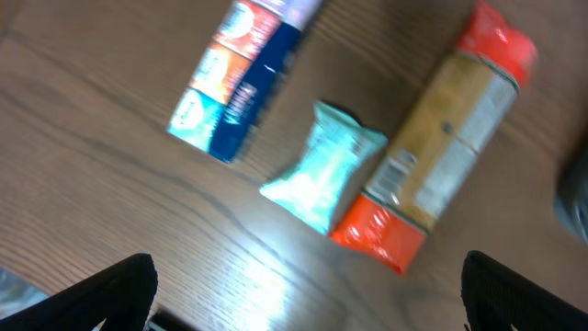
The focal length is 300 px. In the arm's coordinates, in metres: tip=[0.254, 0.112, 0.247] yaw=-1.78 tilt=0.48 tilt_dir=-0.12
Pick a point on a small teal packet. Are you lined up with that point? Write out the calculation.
Small teal packet: pixel (307, 188)
Where the gripper would land: (304, 201)
Offset right in the picture ≈ 0.003 m
Offset up in the picture ≈ 0.014 m
Picture right, in the arm's axes = (cos(yaw), sin(yaw)) = (cos(-1.78), sin(-1.78)) = (-0.208, -0.978)
Picture up, in the arm's axes = (-sin(yaw), cos(yaw)) = (0.978, -0.208)
Move = offset right × picture right + offset up × picture up = 0.003 × (-0.208, -0.978) + 0.014 × (0.978, -0.208) = (0.013, -0.006) m
Goal = tip + move = (0.254, 0.112) + (0.013, -0.006) = (0.267, 0.106) m
Length of the move = √(0.013² + (-0.006)²) = 0.014 m
Lined up (within 0.02 m)? 0.014 < 0.02, so yes
